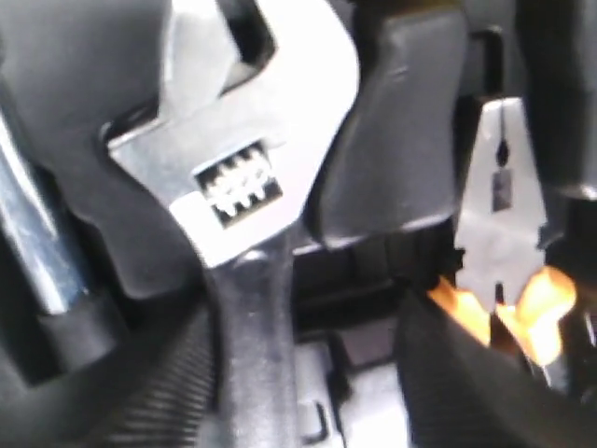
At what distance from the camera does the surface at 276,318 appear? Answer in cm. Leave out the unit.
10.9
For this photo, is the surface at 171,94 or the surface at 286,323 closer to the camera?
surface at 171,94
I'd like to know which is nearer the camera: the surface at 454,393 or the surface at 582,240.
surface at 454,393
Could you estimate how far the surface at 247,68 is from the camera? Answer in cm. Leave out the unit.
8.7
camera to the surface at 313,176 distance pls
Answer in cm. Leave out the unit.
9.8
